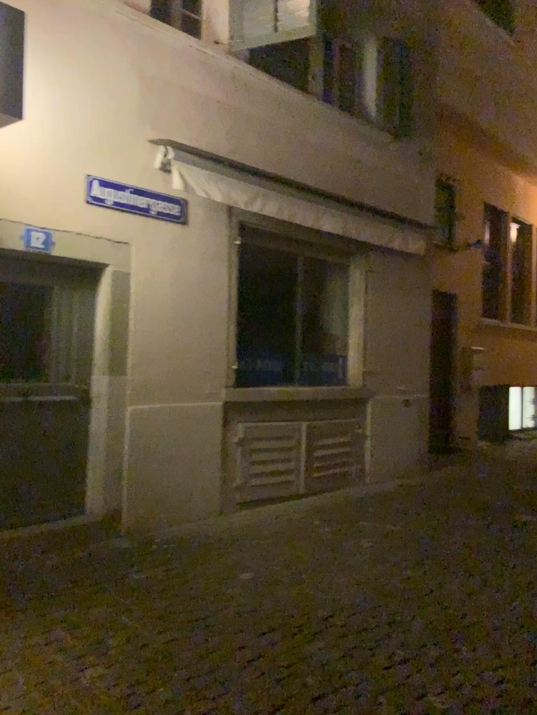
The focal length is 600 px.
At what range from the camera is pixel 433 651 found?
10.2 ft

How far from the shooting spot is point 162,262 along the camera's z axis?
16.1 feet

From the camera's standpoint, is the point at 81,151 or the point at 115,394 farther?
the point at 115,394

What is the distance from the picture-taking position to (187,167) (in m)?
4.87

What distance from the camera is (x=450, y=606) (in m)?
3.66

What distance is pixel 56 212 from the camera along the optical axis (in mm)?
4293

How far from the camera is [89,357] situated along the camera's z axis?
4.56 meters

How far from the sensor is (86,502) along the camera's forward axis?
455 cm

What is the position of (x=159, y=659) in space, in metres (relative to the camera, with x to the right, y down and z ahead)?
(-0.52, 1.50, 2.90)

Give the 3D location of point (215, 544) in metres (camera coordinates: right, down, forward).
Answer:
(-0.39, 1.45, 4.44)

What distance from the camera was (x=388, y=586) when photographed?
12.8ft

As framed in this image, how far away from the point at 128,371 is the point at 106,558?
1.42 metres

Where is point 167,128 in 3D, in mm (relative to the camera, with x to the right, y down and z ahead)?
(-825, -1836, 4965)

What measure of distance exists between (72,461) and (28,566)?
0.88 m

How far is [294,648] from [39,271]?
10.0 ft

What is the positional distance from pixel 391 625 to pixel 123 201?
3.50 meters

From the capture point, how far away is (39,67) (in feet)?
13.6

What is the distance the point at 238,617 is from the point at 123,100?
3809 millimetres

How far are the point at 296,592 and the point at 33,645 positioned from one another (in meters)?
1.54
